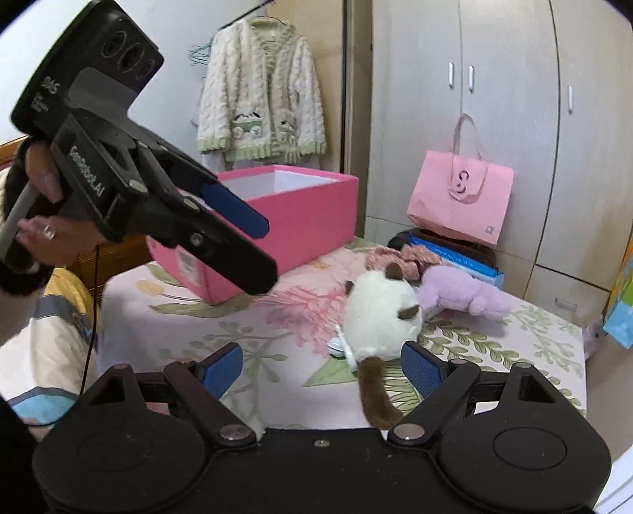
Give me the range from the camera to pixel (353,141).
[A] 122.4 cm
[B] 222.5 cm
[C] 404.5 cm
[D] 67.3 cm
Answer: [A]
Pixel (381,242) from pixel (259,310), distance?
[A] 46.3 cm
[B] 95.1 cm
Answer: [B]
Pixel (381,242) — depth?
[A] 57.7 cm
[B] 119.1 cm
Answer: [B]
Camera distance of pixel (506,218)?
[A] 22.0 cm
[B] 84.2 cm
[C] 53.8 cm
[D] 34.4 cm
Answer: [B]
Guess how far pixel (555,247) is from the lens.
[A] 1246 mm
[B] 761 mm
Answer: [B]
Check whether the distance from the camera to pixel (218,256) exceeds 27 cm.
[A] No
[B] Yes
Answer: [A]
